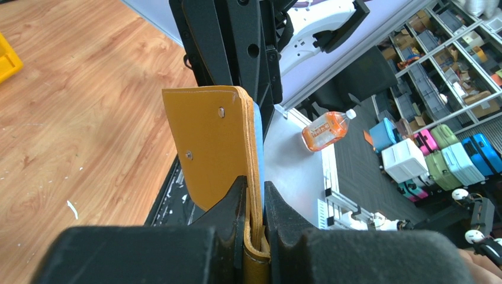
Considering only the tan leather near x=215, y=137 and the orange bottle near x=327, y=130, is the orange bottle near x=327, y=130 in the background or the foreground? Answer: the background
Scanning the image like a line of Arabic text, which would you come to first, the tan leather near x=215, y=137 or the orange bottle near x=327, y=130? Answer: the orange bottle
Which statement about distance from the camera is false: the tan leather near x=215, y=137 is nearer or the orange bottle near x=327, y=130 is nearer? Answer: the orange bottle is nearer
